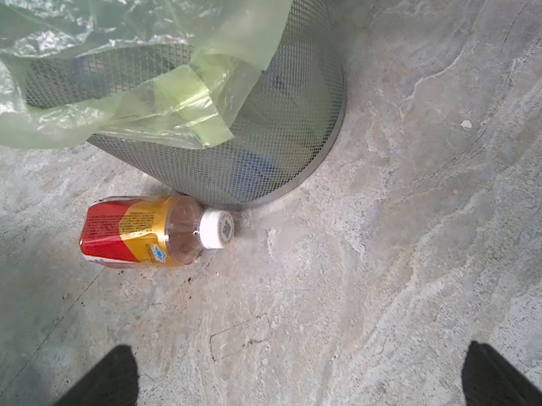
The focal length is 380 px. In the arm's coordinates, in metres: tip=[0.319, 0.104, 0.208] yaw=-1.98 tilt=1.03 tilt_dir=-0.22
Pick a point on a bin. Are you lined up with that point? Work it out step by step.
Bin: at (286, 124)
Spot straight below the gripper: (378, 384)
Gap right in the image ≈ -0.043 m
Gap up in the image ≈ 0.159 m
Image right, in the arm's axes = (cos(yaw), sin(yaw)) = (cos(-1.98), sin(-1.98)) = (-0.398, -0.917)
Image up, in the arm's axes = (-sin(yaw), cos(yaw)) = (0.917, -0.398)
Move = gap right × image right + gap up × image up = -0.043 × (-0.398, -0.917) + 0.159 × (0.917, -0.398) = (0.163, -0.024) m
New position = tip + move = (0.319, 0.104) + (0.163, -0.024) = (0.482, 0.080) m
Length of the move = √(0.163² + (-0.024)²) = 0.165 m
Lined up (within 0.02 m)? 0.165 ≥ 0.02, so no
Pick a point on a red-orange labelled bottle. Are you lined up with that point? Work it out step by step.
Red-orange labelled bottle: at (152, 232)
Spot straight below the gripper: (378, 384)
Gap right in the image ≈ -0.166 m
Gap up in the image ≈ 0.099 m
Image right, in the arm's axes = (cos(yaw), sin(yaw)) = (cos(-1.98), sin(-1.98)) = (-0.398, -0.917)
Image up, in the arm's axes = (-sin(yaw), cos(yaw)) = (0.917, -0.398)
Move = gap right × image right + gap up × image up = -0.166 × (-0.398, -0.917) + 0.099 × (0.917, -0.398) = (0.157, 0.113) m
New position = tip + move = (0.319, 0.104) + (0.157, 0.113) = (0.476, 0.217) m
Length of the move = √(0.157² + 0.113²) = 0.193 m
Lined up (within 0.02 m)? 0.193 ≥ 0.02, so no
